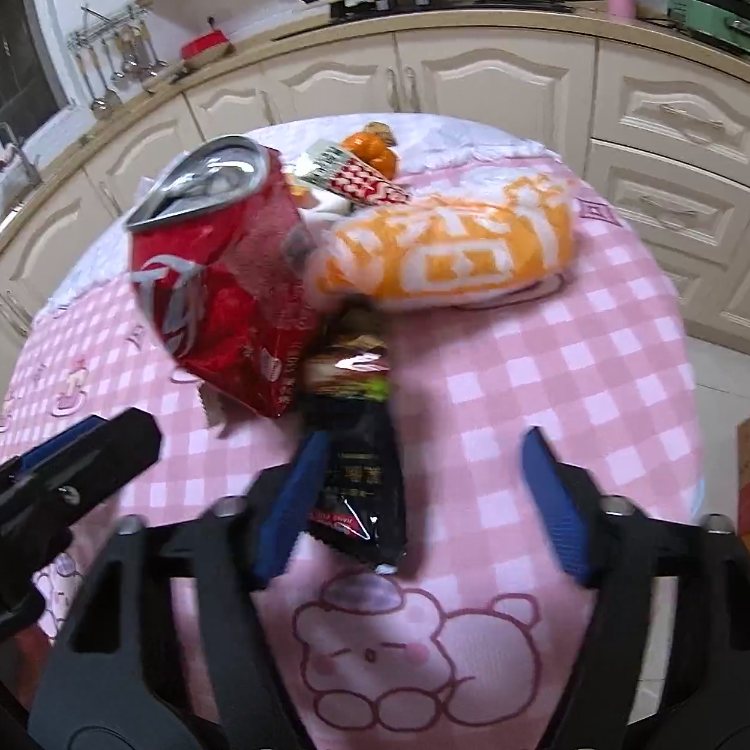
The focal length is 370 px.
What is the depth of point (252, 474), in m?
0.131
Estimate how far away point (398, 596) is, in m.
0.099
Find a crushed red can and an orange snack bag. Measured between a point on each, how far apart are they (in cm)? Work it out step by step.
Crushed red can: pixel (218, 269), depth ~ 9.7 cm
Orange snack bag: pixel (452, 251), depth ~ 13.3 cm
Difference across the image ~ 7.3 cm
Depth difference = 13.3 - 9.7 = 3.6 cm
Straight-line distance = sqrt(difference across the image**2 + depth difference**2) = sqrt(7.3**2 + 3.6**2) = 8.1 cm
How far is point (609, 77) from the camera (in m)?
0.495
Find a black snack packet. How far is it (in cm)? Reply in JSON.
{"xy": [356, 450], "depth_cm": 11.1}
